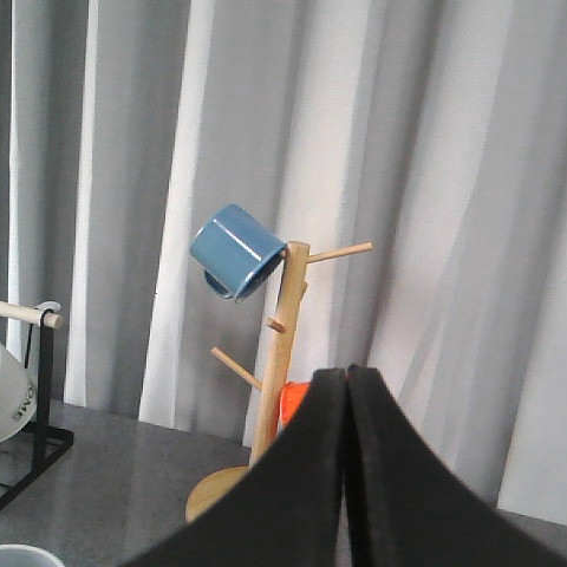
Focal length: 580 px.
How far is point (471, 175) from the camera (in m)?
0.599
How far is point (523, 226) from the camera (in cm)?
62.9
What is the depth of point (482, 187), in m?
0.603
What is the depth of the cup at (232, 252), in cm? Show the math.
Real span ≈ 7.8 cm
Edges: (201, 228), (265, 279)
Apparent span = √((265 - 201)² + (279 - 228)²) = 82 px
Depth = focal length · real span / apparent span = 580 · 7.8 / 82 = 55.2 cm
